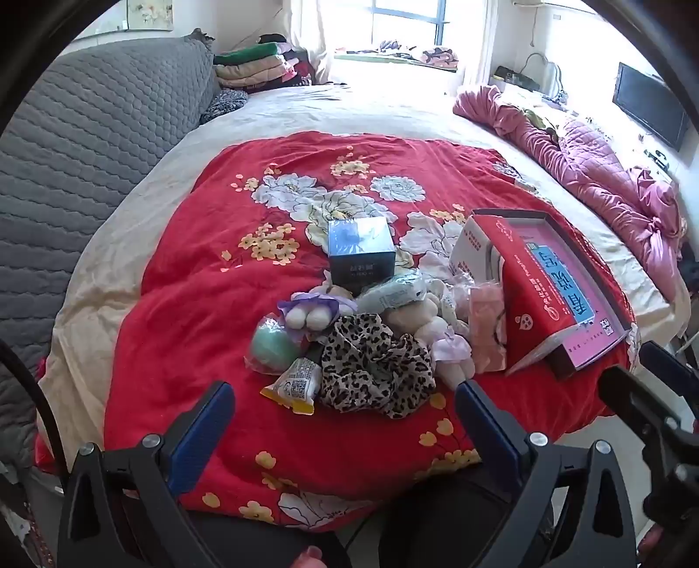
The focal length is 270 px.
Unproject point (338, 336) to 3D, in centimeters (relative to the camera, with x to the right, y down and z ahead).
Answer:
(-0.8, 2.7, 23.2)

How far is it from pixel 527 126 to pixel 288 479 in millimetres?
1301

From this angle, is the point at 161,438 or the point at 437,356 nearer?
the point at 161,438

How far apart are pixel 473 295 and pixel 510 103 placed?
1168 mm

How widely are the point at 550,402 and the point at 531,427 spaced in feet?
0.146

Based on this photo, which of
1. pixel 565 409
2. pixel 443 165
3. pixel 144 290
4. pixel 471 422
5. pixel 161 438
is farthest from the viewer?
pixel 443 165

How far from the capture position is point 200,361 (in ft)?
0.857

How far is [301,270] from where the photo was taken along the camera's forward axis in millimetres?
351

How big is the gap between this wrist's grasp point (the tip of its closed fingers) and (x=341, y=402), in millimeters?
94

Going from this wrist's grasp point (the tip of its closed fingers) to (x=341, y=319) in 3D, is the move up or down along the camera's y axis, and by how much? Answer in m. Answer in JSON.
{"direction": "up", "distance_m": 0.022}

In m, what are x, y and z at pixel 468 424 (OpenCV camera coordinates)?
(0.050, 0.049, 0.094)

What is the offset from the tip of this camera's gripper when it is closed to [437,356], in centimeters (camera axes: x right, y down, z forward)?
(8.0, 1.1, 9.6)

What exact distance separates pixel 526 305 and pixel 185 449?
287 mm

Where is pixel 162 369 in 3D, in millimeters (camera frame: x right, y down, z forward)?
(-215, 75, 252)

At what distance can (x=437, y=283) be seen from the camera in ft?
0.959

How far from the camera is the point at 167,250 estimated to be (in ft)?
1.166

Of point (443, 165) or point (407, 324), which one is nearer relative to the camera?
point (407, 324)

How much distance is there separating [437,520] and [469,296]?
226 millimetres

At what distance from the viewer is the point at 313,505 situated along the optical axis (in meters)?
0.214

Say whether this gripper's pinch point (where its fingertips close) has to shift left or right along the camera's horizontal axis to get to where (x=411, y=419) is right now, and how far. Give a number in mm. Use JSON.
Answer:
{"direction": "right", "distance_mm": 61}

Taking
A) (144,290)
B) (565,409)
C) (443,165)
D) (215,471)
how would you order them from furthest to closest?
(443,165) → (144,290) → (565,409) → (215,471)

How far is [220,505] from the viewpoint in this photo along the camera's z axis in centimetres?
17.4

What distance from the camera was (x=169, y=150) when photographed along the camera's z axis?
72.6 cm

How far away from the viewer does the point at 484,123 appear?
89.2 cm

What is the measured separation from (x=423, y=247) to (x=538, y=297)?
7.43 inches

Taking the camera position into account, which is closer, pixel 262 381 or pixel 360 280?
pixel 262 381

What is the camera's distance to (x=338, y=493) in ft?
0.677
